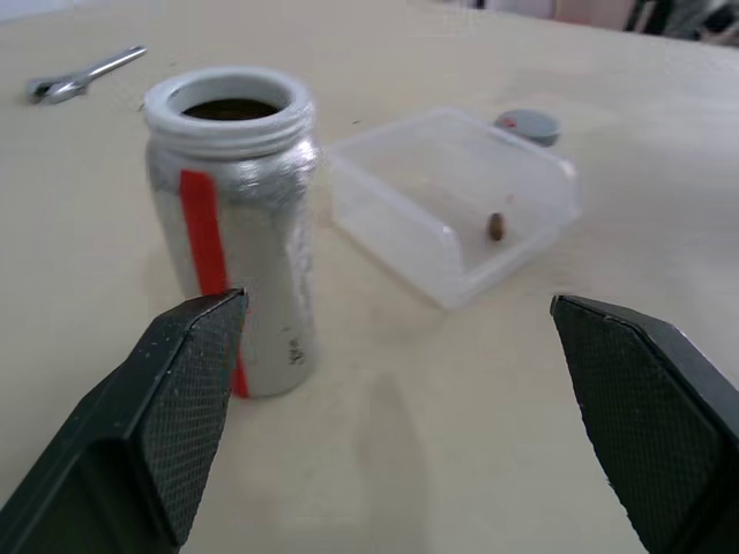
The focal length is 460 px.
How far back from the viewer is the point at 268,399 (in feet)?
0.59

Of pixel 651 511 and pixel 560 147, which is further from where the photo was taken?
pixel 560 147

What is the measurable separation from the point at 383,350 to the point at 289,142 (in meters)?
0.11

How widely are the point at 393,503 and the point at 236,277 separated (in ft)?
0.30

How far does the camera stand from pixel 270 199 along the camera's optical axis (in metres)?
0.13

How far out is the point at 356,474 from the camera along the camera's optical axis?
0.525 ft

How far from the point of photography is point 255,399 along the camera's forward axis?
18.1 cm

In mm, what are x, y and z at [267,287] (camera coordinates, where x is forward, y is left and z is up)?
(145, 32, -3)

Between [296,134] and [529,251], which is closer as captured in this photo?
[296,134]

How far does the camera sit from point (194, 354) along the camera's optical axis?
72mm

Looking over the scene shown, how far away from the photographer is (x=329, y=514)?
0.15 metres

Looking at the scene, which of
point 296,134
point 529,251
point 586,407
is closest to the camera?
point 586,407

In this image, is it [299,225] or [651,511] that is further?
[299,225]

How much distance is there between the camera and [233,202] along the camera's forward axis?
12.2 centimetres

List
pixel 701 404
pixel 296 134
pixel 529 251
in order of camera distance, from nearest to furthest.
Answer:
pixel 701 404
pixel 296 134
pixel 529 251

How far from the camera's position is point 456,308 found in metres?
0.22

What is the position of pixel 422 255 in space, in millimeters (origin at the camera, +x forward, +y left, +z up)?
(219, -25, 10)

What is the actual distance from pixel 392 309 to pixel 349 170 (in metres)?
0.07

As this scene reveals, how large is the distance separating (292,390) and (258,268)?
0.221ft

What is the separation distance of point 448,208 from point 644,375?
0.724ft

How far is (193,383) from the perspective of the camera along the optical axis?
0.233ft

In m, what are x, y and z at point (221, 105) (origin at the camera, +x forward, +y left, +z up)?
(0.138, 0.045, 0.052)
